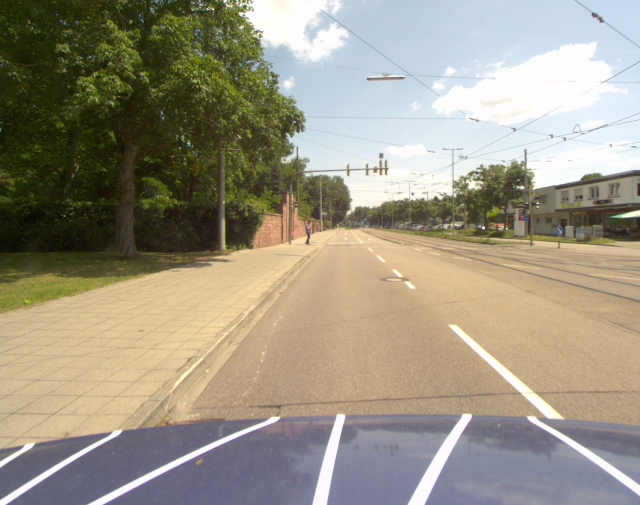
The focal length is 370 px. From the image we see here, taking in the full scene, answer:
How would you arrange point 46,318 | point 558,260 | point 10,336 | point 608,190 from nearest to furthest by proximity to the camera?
1. point 10,336
2. point 46,318
3. point 558,260
4. point 608,190

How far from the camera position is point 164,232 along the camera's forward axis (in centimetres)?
1777

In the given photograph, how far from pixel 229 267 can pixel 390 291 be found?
6.67 meters

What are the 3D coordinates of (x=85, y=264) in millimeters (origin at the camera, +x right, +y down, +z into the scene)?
(-7916, 356, 13216)

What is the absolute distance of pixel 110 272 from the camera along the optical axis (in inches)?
449

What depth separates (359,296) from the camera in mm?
8365

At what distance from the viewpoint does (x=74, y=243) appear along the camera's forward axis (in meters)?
17.6

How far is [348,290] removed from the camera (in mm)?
8596

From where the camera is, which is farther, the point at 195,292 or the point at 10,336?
the point at 195,292

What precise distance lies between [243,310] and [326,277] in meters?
4.87

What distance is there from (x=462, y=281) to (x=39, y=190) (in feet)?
113

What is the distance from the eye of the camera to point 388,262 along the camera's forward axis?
1367 cm

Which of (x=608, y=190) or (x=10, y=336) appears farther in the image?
(x=608, y=190)

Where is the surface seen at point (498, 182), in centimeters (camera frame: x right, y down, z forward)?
(2506, -988, 5012)

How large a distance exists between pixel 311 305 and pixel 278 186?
51.3 metres

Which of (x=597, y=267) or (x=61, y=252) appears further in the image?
(x=61, y=252)

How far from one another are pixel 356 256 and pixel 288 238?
13.8 meters

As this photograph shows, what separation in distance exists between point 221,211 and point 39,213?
9410 millimetres

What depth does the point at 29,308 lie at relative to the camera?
23.0ft

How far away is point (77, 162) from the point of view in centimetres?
1889

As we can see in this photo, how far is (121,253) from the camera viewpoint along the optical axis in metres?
13.8

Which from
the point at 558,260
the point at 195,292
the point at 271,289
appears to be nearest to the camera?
the point at 195,292

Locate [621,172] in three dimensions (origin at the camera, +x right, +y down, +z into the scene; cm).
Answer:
(3148, -831, 3643)
